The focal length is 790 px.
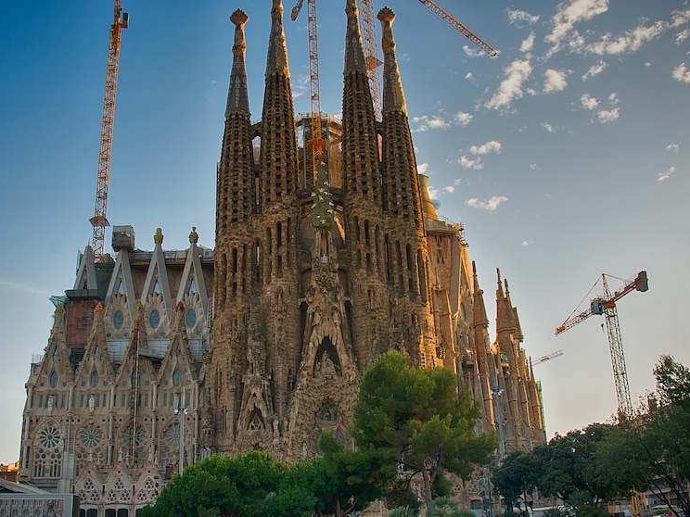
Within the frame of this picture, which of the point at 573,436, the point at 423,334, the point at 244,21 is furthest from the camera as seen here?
the point at 244,21

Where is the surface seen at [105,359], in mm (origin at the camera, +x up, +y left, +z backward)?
(-6769, 15975, -51930)

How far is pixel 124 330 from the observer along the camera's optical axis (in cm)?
5838

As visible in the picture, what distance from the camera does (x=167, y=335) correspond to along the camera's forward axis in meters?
57.5

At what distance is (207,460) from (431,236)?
35.5 m

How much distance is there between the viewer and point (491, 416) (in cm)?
5674

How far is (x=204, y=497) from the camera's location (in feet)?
101

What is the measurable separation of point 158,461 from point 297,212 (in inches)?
711

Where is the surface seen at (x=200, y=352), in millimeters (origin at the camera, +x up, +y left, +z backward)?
(-6777, 10384, -56431)

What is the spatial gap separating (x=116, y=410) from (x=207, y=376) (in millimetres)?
7680

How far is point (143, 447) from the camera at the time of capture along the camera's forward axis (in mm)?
50140

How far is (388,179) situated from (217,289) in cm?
1301

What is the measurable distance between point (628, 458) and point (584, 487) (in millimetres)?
6706

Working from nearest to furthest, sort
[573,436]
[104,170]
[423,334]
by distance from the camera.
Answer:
[573,436] < [423,334] < [104,170]

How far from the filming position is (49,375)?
51.4m

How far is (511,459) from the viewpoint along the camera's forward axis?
130ft

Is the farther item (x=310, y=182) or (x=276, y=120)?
(x=310, y=182)

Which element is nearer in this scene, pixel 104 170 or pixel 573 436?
pixel 573 436

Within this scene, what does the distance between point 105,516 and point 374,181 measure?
2517 centimetres

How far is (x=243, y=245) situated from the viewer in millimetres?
48468

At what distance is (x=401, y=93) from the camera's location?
178 ft

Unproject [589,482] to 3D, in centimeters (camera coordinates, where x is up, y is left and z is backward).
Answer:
(-992, -1081, -3558)

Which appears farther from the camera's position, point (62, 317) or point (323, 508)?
point (62, 317)
